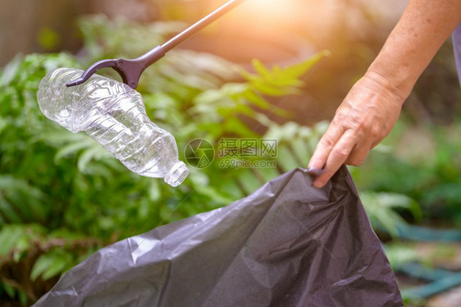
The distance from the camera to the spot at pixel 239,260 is 88 cm.
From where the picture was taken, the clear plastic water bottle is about 86 cm away.
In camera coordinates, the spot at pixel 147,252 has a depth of 88 cm.
